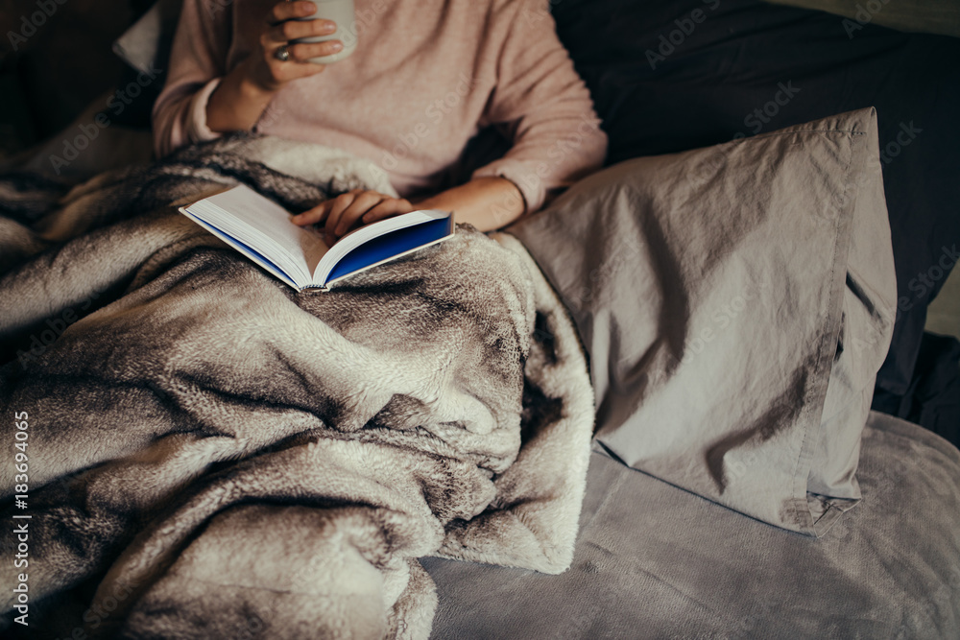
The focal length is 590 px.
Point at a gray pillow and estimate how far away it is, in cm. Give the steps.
Pixel: (732, 313)
Edges: (709, 149), (767, 520)
Size in the image = √((767 - 709)² + (520 - 149)²) = 376 px
Real size ≈ 42.0 cm
Distance = focal length × real size / size in the image = 590 × 42.0 / 376 = 65.9 cm
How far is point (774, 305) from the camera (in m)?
0.636
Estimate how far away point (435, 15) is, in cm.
95.6
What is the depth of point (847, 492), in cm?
67.9
